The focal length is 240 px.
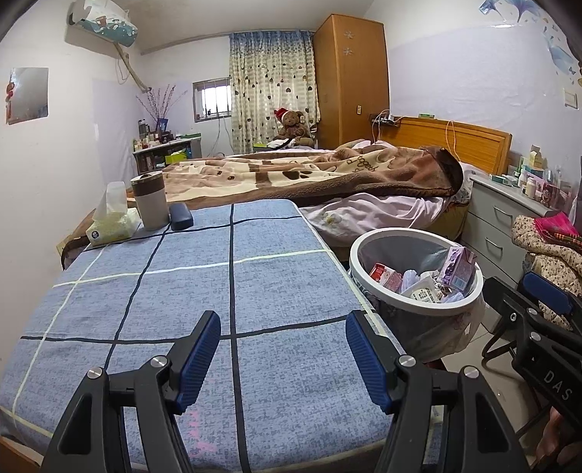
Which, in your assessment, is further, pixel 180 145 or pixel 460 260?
pixel 180 145

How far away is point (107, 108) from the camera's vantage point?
1448 mm

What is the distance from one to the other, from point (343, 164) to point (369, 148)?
305mm

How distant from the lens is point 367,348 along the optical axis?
8.2 cm

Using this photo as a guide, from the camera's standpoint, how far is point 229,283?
322 mm

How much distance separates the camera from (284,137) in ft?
8.465

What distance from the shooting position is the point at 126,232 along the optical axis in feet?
1.535

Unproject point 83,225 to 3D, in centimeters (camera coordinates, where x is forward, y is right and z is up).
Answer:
(65.5, -80.2, 5.9)

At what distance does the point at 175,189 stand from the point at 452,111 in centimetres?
179.8

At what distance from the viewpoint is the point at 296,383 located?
184mm

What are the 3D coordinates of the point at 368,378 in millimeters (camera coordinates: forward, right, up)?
(75, 30, -53)

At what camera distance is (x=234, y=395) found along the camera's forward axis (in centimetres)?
17.1

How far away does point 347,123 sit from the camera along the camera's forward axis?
2008 millimetres

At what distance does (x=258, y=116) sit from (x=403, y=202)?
2297 millimetres

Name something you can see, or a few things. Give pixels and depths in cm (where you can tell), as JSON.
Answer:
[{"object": "brown blanket", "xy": [307, 179]}, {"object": "blue checked tablecloth", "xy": [172, 310], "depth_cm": 27.1}, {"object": "dark blue case", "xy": [181, 216], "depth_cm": 51.7}, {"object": "white-rimmed trash bin", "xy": [380, 290], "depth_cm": 28.6}, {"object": "tissue pack", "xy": [112, 223], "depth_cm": 45.0}, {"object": "grey tumbler", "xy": [151, 200], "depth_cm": 48.2}]

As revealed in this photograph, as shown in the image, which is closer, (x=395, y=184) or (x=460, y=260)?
(x=460, y=260)

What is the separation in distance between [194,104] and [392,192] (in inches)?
102.39

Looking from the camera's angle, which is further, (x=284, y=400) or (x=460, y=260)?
(x=460, y=260)
